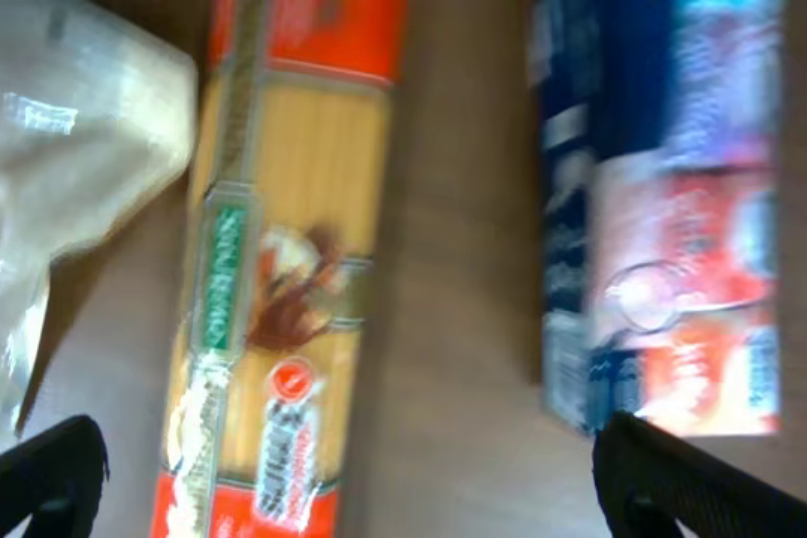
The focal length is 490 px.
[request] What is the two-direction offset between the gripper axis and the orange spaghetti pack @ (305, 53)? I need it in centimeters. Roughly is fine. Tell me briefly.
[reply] It's 2 cm left and 6 cm up.
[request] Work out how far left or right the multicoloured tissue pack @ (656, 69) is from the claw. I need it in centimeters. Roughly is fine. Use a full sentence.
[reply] Laterally, the multicoloured tissue pack @ (656, 69) lies away from the gripper tips by 11 cm right.
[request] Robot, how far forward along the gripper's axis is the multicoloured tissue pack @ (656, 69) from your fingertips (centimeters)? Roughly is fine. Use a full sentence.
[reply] The fingertips would come level with the multicoloured tissue pack @ (656, 69) after a forward move of 12 cm.
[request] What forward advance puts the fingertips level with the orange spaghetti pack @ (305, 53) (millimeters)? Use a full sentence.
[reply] To be level with the orange spaghetti pack @ (305, 53), the gripper must still advance 154 mm.
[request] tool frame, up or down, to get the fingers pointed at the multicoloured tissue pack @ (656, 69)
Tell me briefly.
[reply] The gripper should go up.
